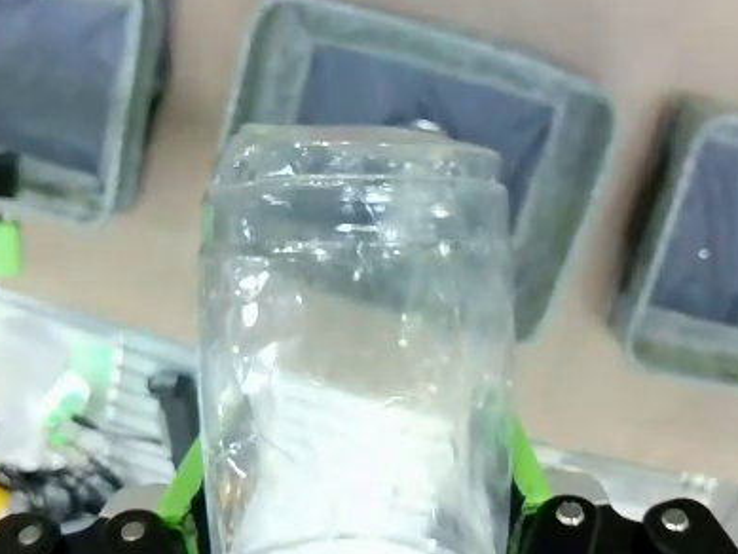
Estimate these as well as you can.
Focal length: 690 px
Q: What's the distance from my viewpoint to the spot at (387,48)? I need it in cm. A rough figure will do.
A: 55 cm.
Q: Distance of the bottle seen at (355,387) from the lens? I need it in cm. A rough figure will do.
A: 11 cm.
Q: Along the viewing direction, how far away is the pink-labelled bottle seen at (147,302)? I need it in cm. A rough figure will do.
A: Not in this picture.
